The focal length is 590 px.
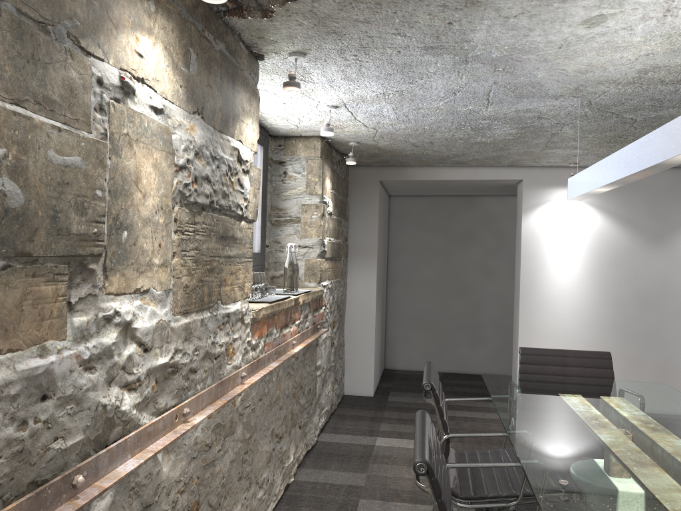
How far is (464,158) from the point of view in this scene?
4951mm

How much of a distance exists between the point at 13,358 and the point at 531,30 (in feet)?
6.45

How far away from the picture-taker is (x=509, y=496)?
85.9 inches

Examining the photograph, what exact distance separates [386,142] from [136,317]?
3.10 meters

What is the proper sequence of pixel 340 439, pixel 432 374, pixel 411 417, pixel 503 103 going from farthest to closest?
pixel 411 417
pixel 340 439
pixel 503 103
pixel 432 374

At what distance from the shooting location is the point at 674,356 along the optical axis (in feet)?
16.8

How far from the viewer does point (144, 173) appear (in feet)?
5.13

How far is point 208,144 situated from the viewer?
197 cm

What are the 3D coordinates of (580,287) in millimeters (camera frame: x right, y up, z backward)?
(2123, -286, -5223)

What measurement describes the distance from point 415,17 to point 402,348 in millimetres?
5132

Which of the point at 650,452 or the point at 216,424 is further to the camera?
the point at 216,424

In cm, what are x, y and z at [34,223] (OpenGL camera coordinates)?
(-58, 6, -113)

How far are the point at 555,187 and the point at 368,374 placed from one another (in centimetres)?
239

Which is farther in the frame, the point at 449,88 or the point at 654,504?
the point at 449,88

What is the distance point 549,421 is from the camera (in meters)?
2.22

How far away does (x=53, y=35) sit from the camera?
46.5 inches

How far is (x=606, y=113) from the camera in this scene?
10.9 ft

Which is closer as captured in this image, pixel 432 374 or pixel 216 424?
pixel 216 424

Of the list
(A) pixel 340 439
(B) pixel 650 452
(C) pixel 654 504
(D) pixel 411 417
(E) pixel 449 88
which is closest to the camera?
(C) pixel 654 504

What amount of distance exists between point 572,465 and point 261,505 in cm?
154

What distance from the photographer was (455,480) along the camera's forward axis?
7.63 feet

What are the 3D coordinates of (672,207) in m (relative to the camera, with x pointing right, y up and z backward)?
(2.87, 0.41, -5.11)

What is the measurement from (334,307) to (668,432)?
298 centimetres
